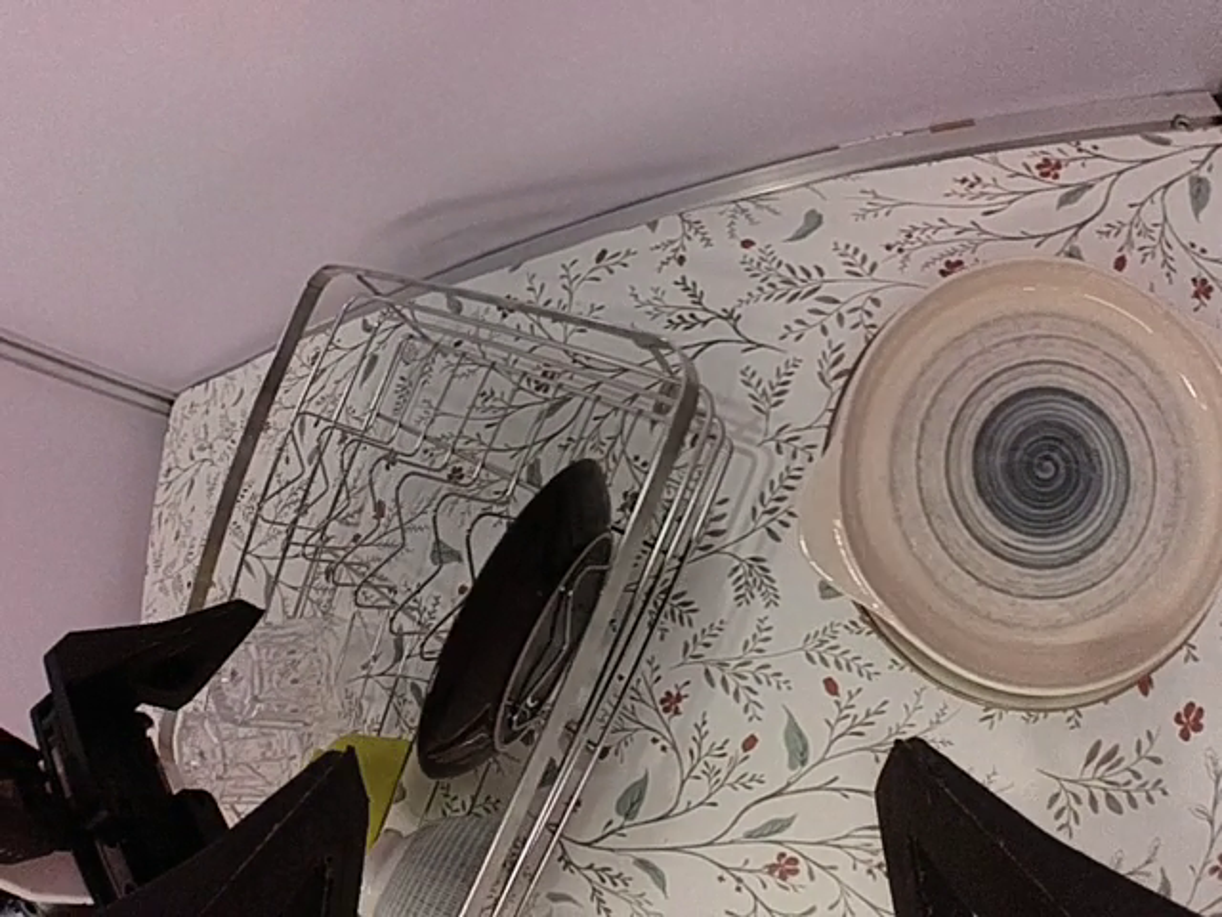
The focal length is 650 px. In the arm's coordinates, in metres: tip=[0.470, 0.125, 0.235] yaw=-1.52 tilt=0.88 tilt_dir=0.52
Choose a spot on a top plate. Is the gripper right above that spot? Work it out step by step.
Top plate: at (1033, 430)
Spot straight below the gripper: (851, 689)
Error right in the picture ≈ 0.098 m
Error up in the picture ≈ 0.101 m
Picture right, in the arm's axes = (cos(yaw), sin(yaw)) = (cos(-1.52), sin(-1.52)) = (0.051, -0.999)
Picture up, in the arm's axes = (-sin(yaw), cos(yaw)) = (0.999, 0.051)
Move = error right × picture right + error up × picture up = 0.098 × (0.051, -0.999) + 0.101 × (0.999, 0.051) = (0.106, -0.093) m
New position = tip + move = (0.470, 0.125) + (0.106, -0.093) = (0.576, 0.032) m
Distance to move = √(0.106² + (-0.093)²) = 0.141 m
Lined up (within 0.02 m)? 0.141 ≥ 0.02, so no
